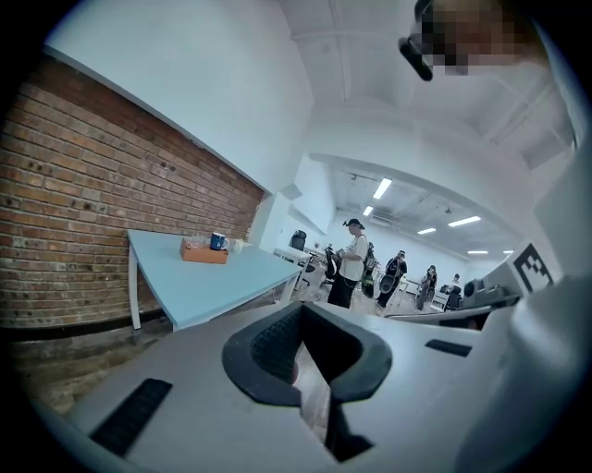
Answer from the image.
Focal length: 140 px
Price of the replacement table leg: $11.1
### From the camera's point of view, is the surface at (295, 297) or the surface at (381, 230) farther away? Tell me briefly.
The surface at (381, 230) is the more distant one.

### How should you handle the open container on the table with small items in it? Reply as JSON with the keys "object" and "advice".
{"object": "orange-brown box", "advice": "Grip it firmly by the sides and keep it level so the items inside don't tip out."}

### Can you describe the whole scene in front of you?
I'm in a white-walled room with a brick wall on the left and strip lights on the ceiling. A pale table with a small box of items on it stands near the wall, and several people are standing further back. My gripper fills the bottom of the view, and part of a person with a blurred-out face shows at the top right.

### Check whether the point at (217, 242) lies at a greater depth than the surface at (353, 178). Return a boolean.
false

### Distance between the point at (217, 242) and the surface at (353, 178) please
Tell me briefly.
My estimate is 3.67 metres.

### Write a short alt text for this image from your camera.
Fisheye view past a gripper of a bright room with a brick wall, a pale blue table and several people in the background.

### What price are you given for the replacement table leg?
The replacement table leg is priced at $11.1.

